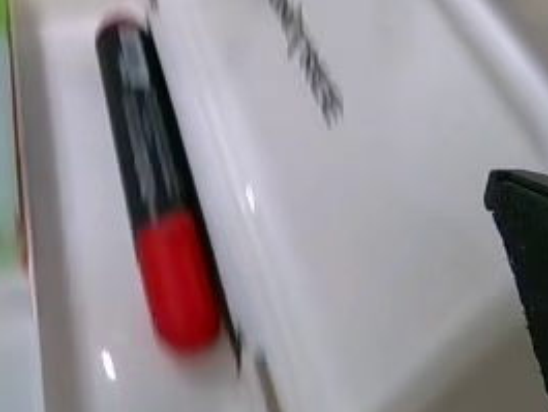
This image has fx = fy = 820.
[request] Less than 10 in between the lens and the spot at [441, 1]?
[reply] Yes.
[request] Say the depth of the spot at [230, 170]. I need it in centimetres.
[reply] 22.2 cm.
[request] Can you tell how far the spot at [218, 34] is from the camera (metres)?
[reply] 0.245 m.
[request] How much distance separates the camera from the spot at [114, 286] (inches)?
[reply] 8.6 in.
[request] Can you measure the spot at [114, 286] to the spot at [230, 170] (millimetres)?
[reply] 44 mm.
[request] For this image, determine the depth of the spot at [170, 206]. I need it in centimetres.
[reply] 22.2 cm.
